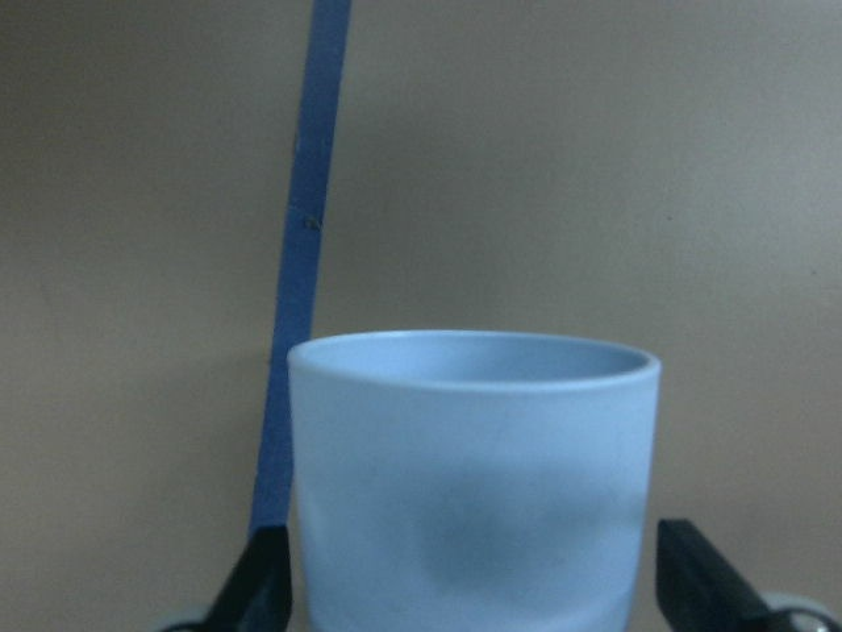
Find: distance between gripper tips and the cup seen at 471,464. Measure in inches.
roughly 1.6 inches
